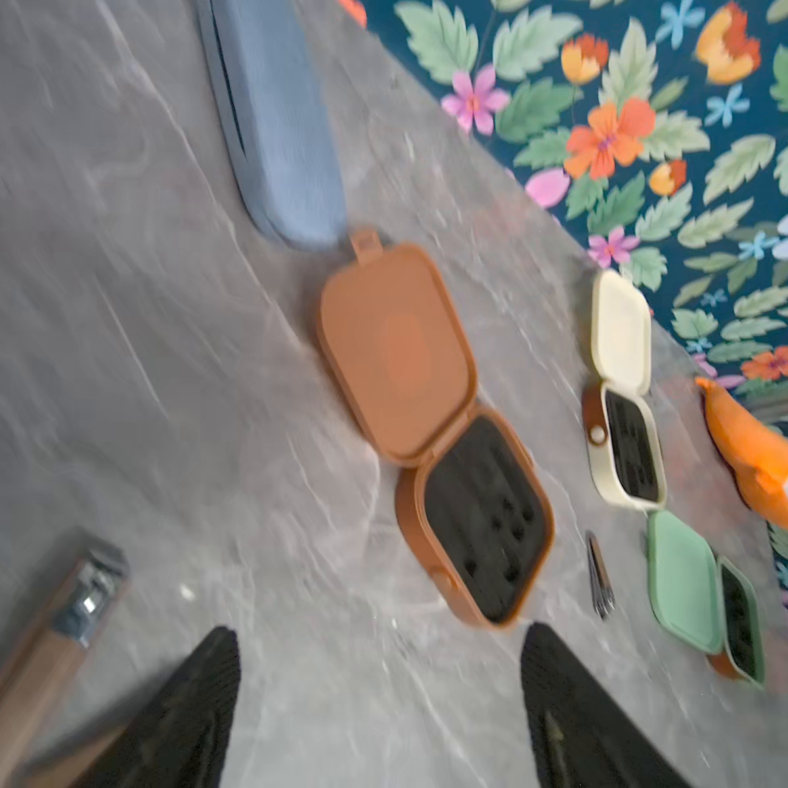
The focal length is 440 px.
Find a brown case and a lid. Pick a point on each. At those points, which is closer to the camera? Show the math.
Brown case: at (391, 329), depth: about 25.4 cm
Lid: at (622, 313), depth: about 45.6 cm
Depths: 25.4 < 45.6
Closer: brown case
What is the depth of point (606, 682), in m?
0.331
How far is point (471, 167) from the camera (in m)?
0.411
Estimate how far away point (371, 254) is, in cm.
25.0
